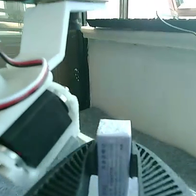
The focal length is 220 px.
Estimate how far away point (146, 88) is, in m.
0.591
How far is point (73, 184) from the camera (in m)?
0.093
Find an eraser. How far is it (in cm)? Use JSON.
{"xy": [114, 175], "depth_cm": 11.9}
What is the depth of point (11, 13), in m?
0.603
